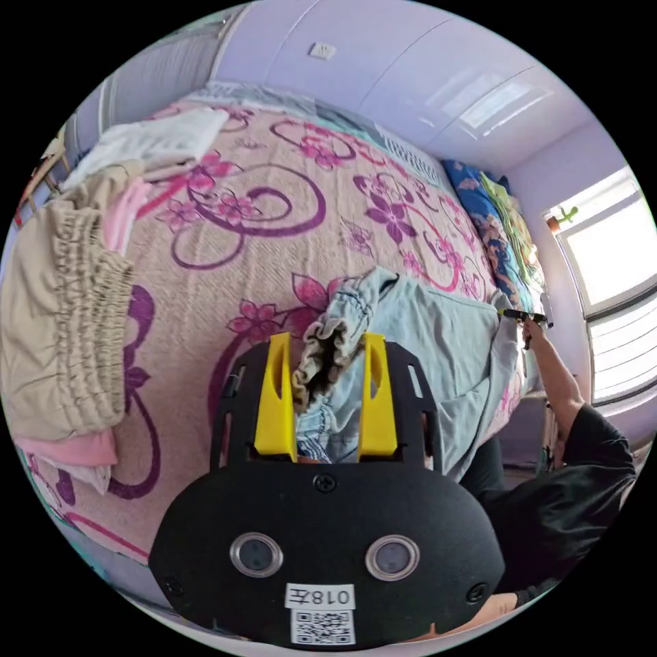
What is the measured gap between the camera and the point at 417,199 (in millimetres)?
497

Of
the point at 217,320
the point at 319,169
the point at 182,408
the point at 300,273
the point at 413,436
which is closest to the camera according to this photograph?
the point at 413,436

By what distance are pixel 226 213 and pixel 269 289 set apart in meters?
0.137

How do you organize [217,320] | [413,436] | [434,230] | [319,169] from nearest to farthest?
[413,436], [217,320], [319,169], [434,230]

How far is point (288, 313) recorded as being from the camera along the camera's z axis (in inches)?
8.60

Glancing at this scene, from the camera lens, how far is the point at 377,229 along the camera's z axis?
0.349 metres

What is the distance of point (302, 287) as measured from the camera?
23.7cm

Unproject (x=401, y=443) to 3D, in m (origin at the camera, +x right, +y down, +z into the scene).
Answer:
(0.026, 0.041, 0.062)

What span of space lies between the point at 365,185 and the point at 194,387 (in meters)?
0.505

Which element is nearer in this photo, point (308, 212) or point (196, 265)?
point (196, 265)

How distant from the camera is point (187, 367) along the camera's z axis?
0.501ft

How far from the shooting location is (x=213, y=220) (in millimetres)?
203

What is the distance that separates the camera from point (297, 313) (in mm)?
224

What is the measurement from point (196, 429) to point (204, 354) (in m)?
0.074

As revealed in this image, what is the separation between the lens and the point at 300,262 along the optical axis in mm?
246

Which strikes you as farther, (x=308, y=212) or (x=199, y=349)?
(x=308, y=212)

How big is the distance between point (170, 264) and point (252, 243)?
0.108 meters

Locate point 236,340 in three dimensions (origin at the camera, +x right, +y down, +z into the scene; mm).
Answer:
(-98, 8, 183)

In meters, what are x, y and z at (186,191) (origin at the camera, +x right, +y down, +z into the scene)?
(-0.218, -0.212, 0.188)

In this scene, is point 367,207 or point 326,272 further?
point 367,207

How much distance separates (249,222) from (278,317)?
14.9cm

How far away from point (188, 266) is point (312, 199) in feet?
0.769

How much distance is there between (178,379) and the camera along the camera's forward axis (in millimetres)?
145
